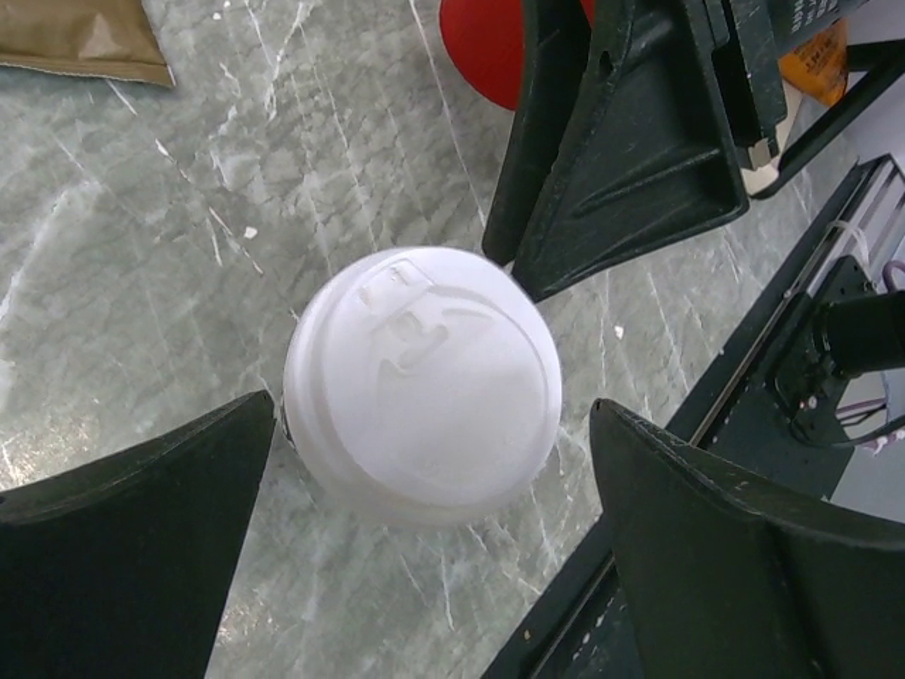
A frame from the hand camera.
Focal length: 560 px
Is the brown coffee pouch located at [102, 38] sitting left or right of the fingertips?
left
Determine whether the white lid is within 30 millimeters of the end-effector fingertips. (yes/no)
Yes.
